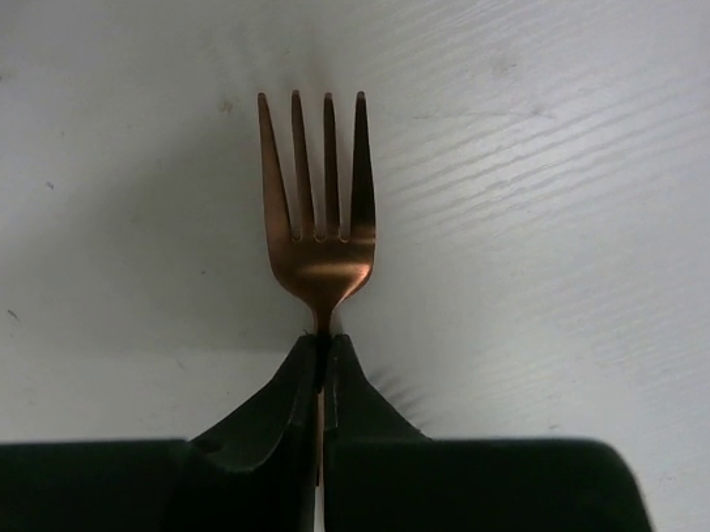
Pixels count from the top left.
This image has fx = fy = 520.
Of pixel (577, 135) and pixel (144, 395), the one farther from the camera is pixel (144, 395).
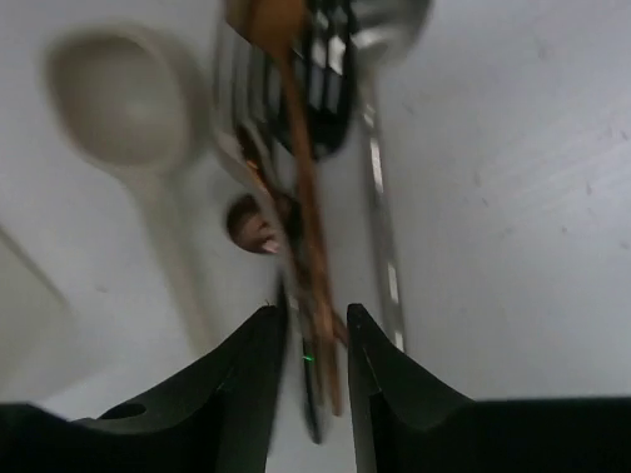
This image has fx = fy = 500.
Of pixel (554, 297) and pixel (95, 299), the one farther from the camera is pixel (95, 299).
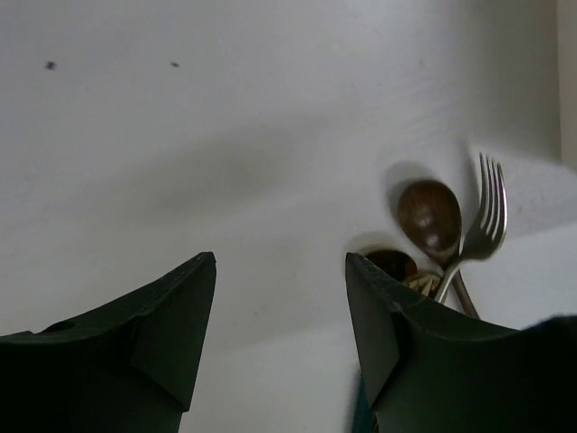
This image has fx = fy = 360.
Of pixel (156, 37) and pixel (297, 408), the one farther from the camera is pixel (297, 408).
